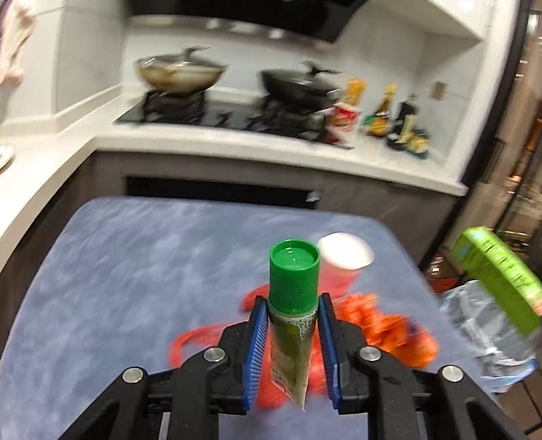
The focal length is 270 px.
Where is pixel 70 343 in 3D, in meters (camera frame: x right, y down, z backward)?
(-0.248, 0.144, -0.242)

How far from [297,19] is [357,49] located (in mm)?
352

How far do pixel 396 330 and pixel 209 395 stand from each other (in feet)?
0.99

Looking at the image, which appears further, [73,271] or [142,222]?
[142,222]

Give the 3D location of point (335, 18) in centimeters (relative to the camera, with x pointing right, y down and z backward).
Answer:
(25.0, -85.8, -90.7)

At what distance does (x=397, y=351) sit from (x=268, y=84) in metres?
0.86

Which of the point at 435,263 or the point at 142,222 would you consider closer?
the point at 142,222

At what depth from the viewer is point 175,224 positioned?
47.5 centimetres

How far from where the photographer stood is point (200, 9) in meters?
0.84

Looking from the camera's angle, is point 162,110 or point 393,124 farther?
point 393,124

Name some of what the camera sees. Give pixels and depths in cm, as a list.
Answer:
- red bag (274, 396): 24.2 cm
- tube (291, 298): 10.1 cm
- worktop (113, 298): 31.6 cm

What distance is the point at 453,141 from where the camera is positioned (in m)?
0.97

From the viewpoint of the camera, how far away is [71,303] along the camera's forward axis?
0.945 ft

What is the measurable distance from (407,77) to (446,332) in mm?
1338

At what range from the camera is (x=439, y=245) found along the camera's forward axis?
110.6cm

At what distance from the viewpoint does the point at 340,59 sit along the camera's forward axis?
1108 mm

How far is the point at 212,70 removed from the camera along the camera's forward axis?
2.476 ft

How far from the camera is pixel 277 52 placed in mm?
1054
